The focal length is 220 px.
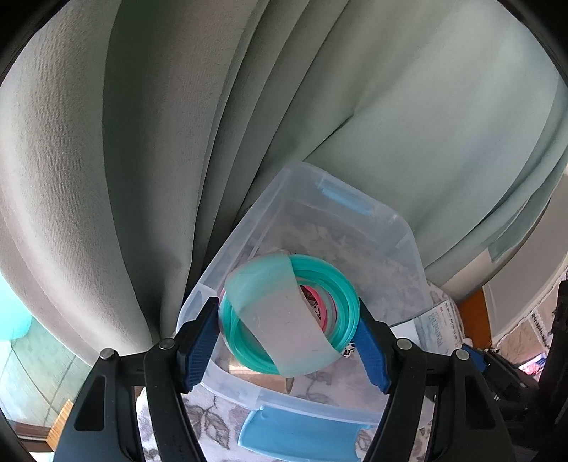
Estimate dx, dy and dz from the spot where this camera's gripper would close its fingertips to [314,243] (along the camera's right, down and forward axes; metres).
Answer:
(0.064, -0.037, 0.314)

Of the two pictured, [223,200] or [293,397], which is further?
[223,200]

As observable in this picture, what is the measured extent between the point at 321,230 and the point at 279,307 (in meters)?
0.41

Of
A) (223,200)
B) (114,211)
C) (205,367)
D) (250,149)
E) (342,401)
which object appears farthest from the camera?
(223,200)

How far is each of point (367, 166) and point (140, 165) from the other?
1.092 feet

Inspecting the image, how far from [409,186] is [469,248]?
0.825 feet

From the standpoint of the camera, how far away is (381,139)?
0.957 ft

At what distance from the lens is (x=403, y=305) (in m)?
0.41

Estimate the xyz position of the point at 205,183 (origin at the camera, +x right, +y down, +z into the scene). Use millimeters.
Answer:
(-111, -87, 289)

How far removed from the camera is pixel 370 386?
265 millimetres

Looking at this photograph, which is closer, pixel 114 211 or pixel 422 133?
pixel 114 211

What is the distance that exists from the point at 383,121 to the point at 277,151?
0.20m

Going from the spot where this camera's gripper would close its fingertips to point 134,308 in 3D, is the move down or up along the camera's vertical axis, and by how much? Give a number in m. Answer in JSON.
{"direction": "down", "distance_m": 0.025}

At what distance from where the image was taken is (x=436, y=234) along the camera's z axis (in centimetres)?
38.6

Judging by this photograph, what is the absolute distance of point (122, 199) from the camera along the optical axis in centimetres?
12.9

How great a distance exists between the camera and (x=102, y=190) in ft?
0.28

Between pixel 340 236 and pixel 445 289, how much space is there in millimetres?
394

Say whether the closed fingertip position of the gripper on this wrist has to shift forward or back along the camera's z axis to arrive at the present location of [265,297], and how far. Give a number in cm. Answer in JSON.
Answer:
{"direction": "back", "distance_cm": 4.4}

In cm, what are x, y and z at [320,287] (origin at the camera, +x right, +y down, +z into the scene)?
(1.7, 2.0, 9.8)

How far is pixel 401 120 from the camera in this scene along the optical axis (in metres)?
0.26

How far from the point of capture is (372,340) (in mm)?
78

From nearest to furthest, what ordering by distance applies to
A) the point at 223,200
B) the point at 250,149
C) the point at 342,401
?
the point at 342,401, the point at 250,149, the point at 223,200

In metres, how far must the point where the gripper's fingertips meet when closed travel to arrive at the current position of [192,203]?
0.11

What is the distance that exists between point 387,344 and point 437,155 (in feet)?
1.19

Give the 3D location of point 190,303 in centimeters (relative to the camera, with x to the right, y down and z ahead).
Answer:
(-5.3, 3.4, 11.3)

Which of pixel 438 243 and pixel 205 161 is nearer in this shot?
pixel 205 161

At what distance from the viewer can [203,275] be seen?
12.9 centimetres
